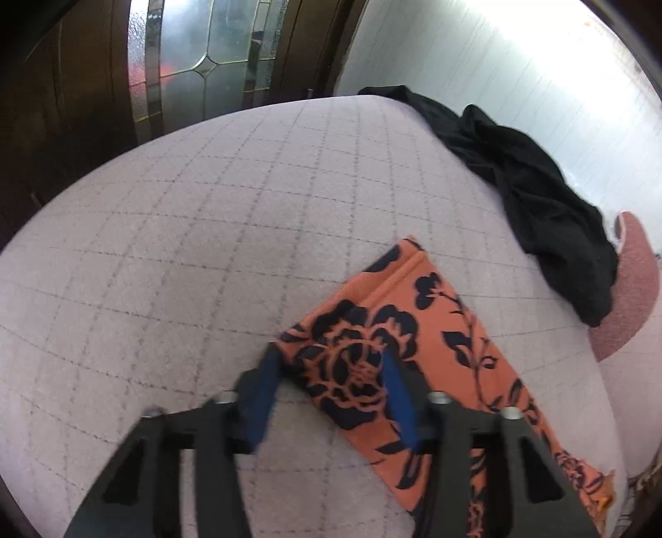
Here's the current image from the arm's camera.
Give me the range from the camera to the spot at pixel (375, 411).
around 10.8 cm

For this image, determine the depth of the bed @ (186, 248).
around 12.6 cm

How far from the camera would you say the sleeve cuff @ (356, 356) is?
around 12.1 cm

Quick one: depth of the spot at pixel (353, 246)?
around 15.8 cm

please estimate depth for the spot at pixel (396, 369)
around 9.5 cm

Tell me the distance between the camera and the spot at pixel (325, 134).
around 21.9 cm

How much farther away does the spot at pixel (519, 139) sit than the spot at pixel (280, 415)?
around 11.3 cm

